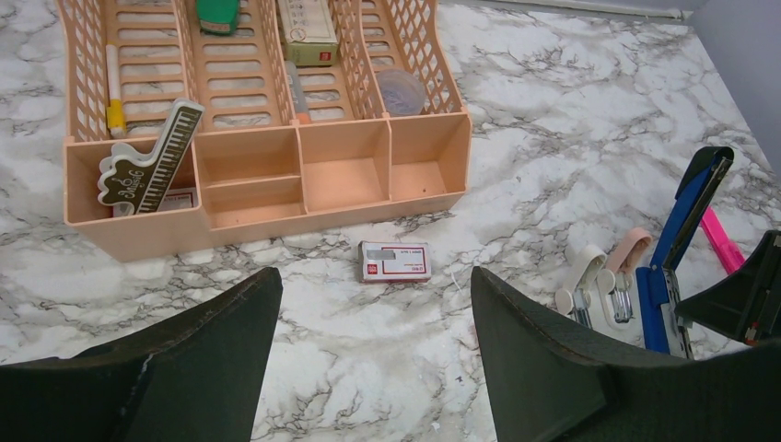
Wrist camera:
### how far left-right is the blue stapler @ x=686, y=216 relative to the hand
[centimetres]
right: 32.7

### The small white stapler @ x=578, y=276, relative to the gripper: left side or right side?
right

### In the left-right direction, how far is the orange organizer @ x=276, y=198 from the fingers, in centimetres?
left: 9.9

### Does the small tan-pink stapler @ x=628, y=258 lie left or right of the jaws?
right

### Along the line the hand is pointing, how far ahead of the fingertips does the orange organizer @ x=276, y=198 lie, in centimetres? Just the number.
17.5

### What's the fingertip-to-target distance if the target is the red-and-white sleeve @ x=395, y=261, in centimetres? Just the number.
23.6

